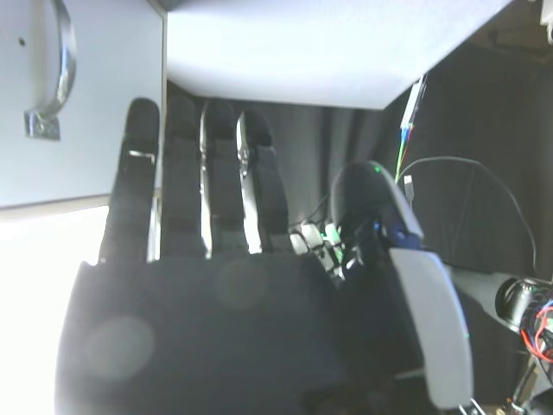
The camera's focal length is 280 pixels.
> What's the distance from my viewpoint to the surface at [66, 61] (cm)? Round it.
22 cm.
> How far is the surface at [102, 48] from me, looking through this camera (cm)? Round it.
28 cm.
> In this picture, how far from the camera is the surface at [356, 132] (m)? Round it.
0.92 m.
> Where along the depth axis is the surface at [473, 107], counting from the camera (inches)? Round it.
37 in.
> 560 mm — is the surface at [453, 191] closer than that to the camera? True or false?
False.
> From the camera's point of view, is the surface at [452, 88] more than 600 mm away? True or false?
True.
